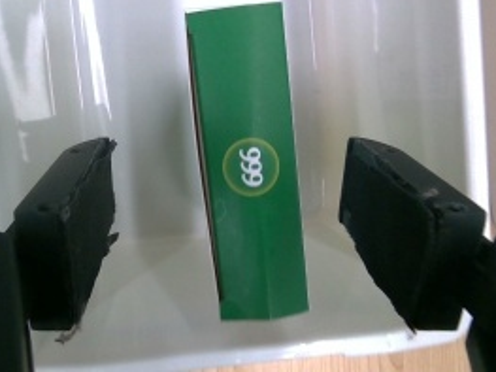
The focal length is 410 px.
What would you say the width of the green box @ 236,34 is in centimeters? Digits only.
3

